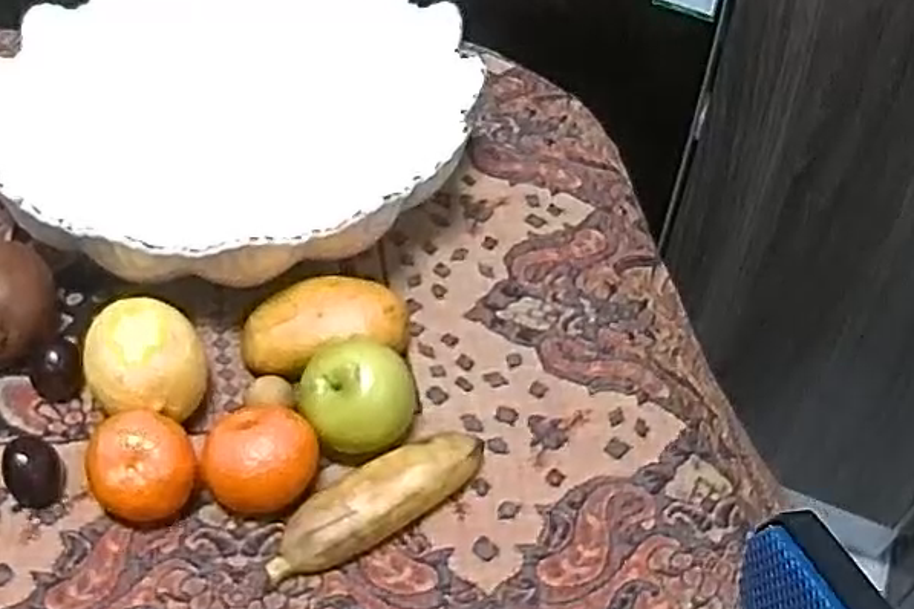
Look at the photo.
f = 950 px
Q: which direction does the yellow round fruit at (147, 361) need to be dragged to reach the banana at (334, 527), right or left?
A: right
Q: Quick one: in the image, is the brown kiwi right of the yellow round fruit at (147, 361) or left of it?
A: left
Q: Check this for me: is the yellow round fruit at (147, 361) wider than 12cm? (yes/no)
A: No.
